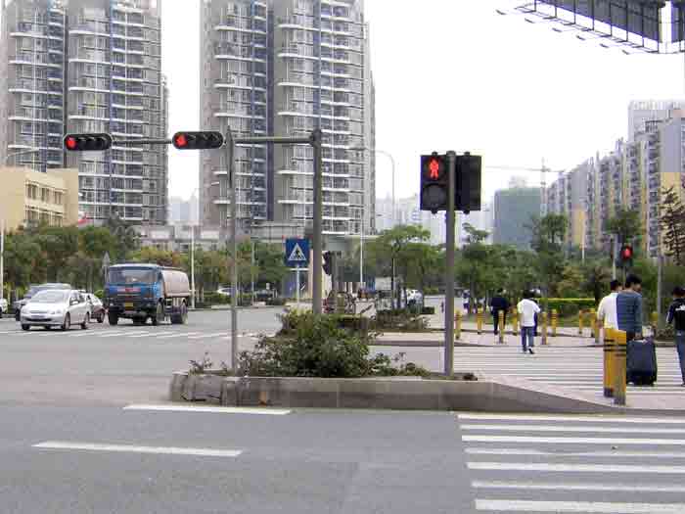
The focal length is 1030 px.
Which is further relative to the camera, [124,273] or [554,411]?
[124,273]

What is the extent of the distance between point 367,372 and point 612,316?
5012 mm

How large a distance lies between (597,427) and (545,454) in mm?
2346

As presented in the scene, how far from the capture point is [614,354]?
47.4 ft

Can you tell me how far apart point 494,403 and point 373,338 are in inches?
97.4

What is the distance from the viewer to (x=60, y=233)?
76.3 meters

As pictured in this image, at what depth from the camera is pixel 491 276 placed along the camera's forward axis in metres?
61.7

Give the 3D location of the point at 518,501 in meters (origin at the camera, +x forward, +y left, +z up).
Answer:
(8.02, -1.37, -1.91)

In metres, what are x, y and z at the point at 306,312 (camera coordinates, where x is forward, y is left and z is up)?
(15.54, 0.54, -0.84)

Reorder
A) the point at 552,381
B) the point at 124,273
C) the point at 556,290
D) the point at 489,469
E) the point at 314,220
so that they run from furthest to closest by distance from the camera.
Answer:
the point at 556,290 > the point at 124,273 > the point at 314,220 > the point at 552,381 > the point at 489,469

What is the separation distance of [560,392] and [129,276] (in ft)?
105

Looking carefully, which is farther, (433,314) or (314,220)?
(433,314)

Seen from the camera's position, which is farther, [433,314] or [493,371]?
[433,314]

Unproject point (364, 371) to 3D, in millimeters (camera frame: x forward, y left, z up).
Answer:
(14422, -309, -1604)

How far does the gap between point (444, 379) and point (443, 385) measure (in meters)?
0.42

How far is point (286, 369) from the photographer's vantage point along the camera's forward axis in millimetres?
14336

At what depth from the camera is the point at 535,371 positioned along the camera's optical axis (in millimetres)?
20859

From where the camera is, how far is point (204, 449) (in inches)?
408

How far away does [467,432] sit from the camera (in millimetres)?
11789

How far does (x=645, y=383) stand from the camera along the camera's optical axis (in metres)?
17.2

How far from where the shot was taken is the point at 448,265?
1473cm

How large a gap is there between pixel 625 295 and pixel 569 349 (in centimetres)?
1309

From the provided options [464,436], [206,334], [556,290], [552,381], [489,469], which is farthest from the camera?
[556,290]
